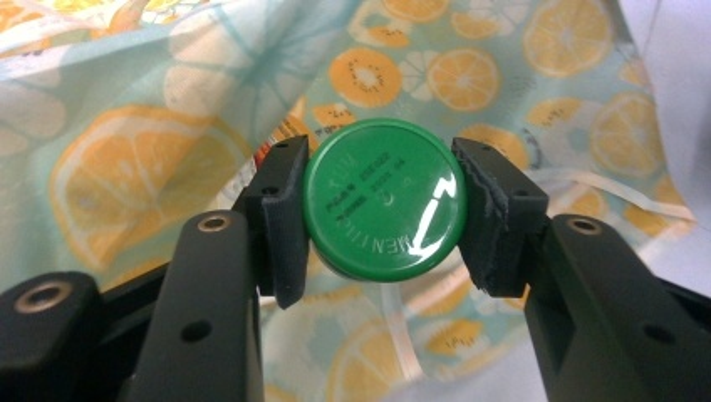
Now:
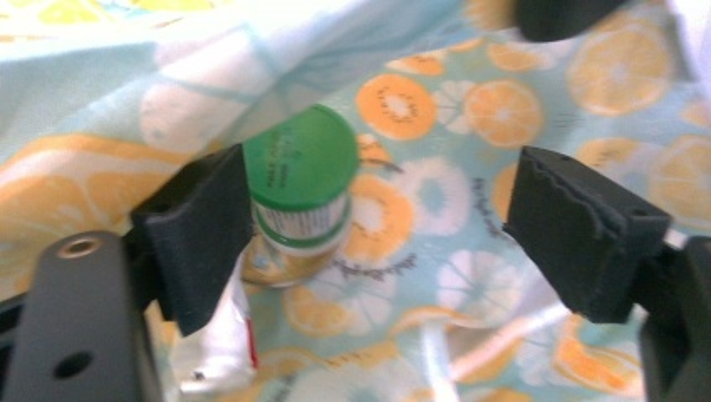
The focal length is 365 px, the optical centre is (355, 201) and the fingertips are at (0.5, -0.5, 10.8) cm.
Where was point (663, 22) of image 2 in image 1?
out of view
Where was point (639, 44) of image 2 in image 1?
[583, 9]
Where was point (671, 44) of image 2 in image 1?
[609, 8]
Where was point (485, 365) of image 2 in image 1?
[442, 301]
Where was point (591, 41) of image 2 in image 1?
[542, 7]
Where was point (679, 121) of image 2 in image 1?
[618, 80]
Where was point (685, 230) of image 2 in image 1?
[620, 178]
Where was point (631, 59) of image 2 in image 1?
[577, 23]
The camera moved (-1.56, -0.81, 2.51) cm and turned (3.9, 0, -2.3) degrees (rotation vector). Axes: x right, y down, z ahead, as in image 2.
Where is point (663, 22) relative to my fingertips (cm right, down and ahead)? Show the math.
Match in image 1: out of view, so can't triangulate
Depth ~ 19.6 cm
Right of the camera ~ 16.7 cm
Down from the camera ~ -9.7 cm
From the fingertips = (right, down, depth) - fingertips = (16.7, -9.7, 19.6) - (0.5, -0.5, 10.8) = (16.2, -9.2, 8.8) cm
Between the fingers? no
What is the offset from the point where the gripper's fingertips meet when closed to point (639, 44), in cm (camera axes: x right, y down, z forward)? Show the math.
Match in image 1: (583, 9)
Lens distortion: small
Without the rotation = (583, 9) rotated by (-3.9, 0, 2.3) degrees = (583, 49)
Disparity in x = 583 - 639 = -56 px
Pixels from centre = 583 - 355 = 228 px
Depth = (focal length * move right - pixels from centre * move ahead) / disparity = (365 * (-1.56) - 228 * 2.51) / (-56) = (-569.4 - 572.28) / (-56) = -1141.68 / (-56) = 20.4 cm
Right of the camera ~ 16.1 cm
Down from the camera ~ -8.9 cm
From the fingertips = (right, down, depth) - fingertips = (16.1, -8.9, 20.4) - (0.5, -0.5, 10.8) = (15.6, -8.4, 9.6) cm
Between the fingers? no
